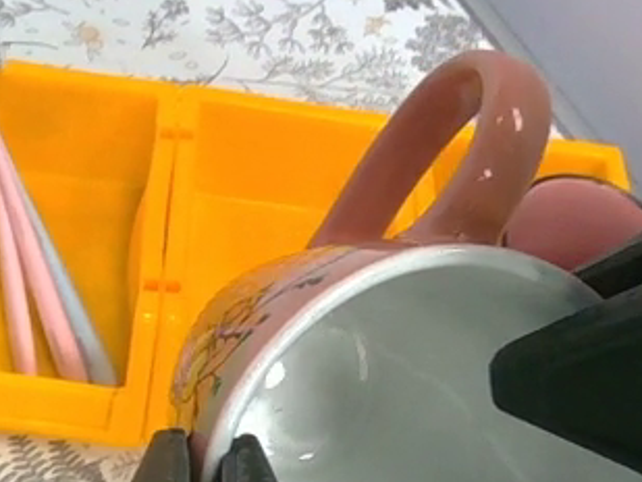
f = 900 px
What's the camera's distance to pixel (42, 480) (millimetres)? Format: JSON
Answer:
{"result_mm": 405}
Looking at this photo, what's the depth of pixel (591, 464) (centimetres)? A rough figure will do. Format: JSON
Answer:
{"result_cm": 16}
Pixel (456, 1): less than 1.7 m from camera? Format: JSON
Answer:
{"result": true}
